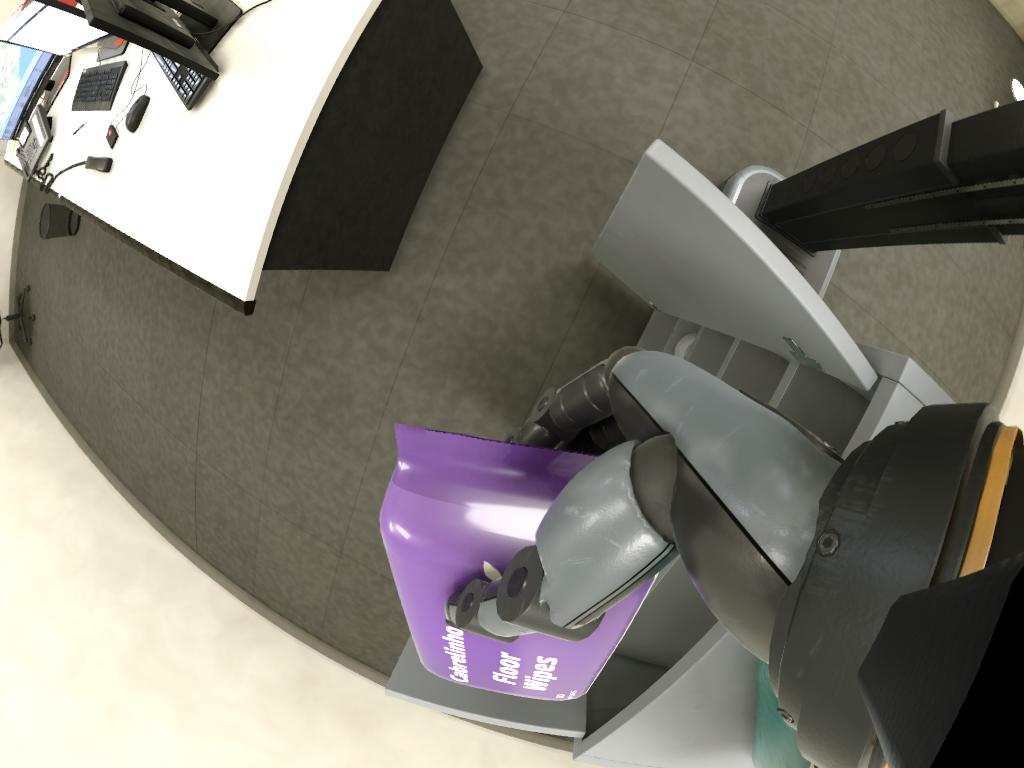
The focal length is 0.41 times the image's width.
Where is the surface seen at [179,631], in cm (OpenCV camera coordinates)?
(-185.9, 138.4, 152.4)

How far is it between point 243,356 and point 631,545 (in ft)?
6.483

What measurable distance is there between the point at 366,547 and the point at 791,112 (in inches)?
99.66

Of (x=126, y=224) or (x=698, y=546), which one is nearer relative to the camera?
(x=698, y=546)

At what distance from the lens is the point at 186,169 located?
2.258 feet

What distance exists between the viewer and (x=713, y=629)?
33.3cm

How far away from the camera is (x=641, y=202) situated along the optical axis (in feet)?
1.228

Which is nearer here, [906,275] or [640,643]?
[640,643]

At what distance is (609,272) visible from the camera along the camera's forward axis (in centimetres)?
132.8

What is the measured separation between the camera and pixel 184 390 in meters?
1.732

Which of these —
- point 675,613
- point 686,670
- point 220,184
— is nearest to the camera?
point 686,670

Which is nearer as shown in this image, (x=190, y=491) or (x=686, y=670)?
(x=686, y=670)

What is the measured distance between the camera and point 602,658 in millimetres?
168

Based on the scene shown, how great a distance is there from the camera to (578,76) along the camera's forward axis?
1.171 metres

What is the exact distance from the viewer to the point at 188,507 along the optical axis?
194.4 centimetres

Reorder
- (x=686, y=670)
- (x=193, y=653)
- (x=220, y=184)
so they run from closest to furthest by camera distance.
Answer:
1. (x=686, y=670)
2. (x=220, y=184)
3. (x=193, y=653)

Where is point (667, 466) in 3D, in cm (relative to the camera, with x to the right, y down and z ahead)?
(3.1, 1.7, 8.0)

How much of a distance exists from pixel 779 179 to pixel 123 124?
1.961m

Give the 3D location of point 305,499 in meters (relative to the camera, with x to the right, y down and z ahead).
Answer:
(-0.962, 0.538, 1.741)

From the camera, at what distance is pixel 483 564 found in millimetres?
137

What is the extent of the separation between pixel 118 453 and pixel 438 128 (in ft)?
9.760

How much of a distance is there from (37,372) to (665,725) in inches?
198.38

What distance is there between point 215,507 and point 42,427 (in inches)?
86.72
